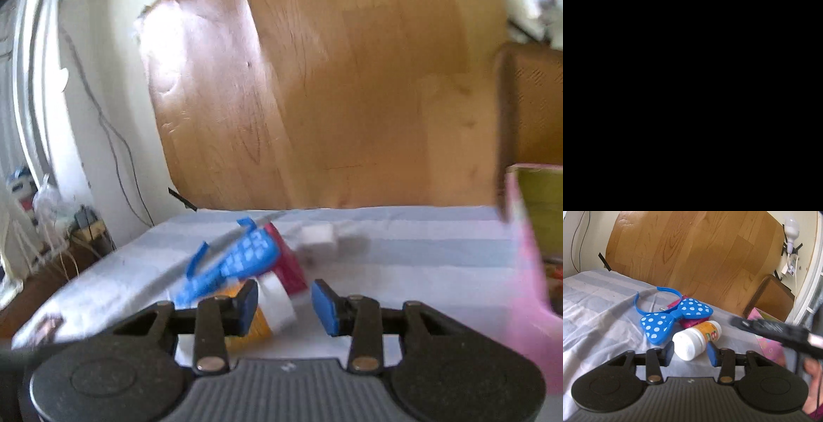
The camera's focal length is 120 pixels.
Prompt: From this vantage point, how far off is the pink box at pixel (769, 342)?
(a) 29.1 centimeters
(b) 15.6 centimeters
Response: (a)

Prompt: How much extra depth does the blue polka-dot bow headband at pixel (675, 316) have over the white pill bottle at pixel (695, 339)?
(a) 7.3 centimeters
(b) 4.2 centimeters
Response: (b)

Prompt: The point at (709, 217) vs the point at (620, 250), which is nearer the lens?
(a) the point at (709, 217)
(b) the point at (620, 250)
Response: (a)

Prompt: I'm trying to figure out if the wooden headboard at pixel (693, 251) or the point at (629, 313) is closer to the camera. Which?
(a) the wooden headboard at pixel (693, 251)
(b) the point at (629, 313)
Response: (b)

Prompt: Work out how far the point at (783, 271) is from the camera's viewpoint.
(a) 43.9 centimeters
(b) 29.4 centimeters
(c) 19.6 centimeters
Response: (a)

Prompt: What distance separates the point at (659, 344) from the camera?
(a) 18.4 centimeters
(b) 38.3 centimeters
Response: (a)

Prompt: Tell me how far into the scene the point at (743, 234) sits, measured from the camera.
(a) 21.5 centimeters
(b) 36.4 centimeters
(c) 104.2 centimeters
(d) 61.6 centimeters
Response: (b)

